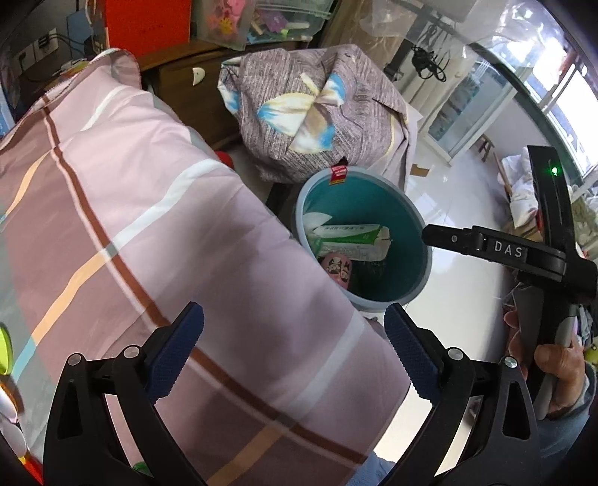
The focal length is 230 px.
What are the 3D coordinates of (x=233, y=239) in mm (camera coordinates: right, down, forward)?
(-45, -3, 173)

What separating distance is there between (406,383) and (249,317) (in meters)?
0.16

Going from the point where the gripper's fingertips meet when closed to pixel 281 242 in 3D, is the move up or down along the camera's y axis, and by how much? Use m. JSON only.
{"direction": "up", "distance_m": 0.035}

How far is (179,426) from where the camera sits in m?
0.12

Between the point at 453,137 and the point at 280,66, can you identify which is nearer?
the point at 280,66

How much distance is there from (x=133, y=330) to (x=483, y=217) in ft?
6.11

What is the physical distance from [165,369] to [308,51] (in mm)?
570

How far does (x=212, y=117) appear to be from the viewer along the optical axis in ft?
1.85

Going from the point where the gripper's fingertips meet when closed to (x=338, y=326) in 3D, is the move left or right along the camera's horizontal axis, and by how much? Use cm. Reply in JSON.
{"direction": "right", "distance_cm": 3.7}

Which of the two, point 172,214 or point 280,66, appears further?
point 280,66

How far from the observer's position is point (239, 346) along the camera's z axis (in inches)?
5.93

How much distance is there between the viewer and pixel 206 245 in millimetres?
175

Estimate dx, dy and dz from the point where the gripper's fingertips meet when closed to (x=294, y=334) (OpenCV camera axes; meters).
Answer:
(0.002, 0.032, 0.030)

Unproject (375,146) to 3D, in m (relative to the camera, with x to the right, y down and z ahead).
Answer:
(0.150, -0.174, 0.370)

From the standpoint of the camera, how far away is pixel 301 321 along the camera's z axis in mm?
166

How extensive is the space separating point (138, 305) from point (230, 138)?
69.8 centimetres

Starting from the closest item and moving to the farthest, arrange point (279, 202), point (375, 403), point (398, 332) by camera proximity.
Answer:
point (398, 332) → point (375, 403) → point (279, 202)

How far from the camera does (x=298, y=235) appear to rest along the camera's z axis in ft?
0.91

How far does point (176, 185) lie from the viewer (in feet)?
0.61

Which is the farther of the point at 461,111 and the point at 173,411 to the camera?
the point at 461,111

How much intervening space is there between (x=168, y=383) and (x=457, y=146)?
6.207 feet

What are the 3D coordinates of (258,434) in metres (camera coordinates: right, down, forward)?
(-0.026, 0.144, 0.127)

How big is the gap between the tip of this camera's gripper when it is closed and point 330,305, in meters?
0.06

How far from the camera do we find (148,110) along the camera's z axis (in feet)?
0.62

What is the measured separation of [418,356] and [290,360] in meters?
0.10

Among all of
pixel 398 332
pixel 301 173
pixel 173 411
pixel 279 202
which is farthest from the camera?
pixel 279 202

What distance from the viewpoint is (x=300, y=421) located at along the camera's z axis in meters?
0.14
